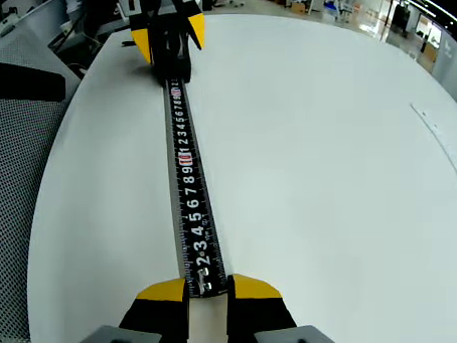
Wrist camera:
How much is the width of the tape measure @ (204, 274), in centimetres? 2.6 cm
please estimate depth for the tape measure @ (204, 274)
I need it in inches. 4.7 in
